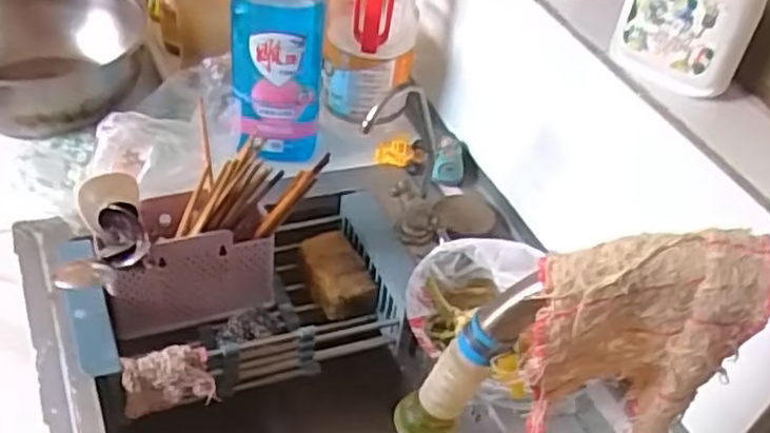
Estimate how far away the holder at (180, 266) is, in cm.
86.4
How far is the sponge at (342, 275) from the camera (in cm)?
92.4
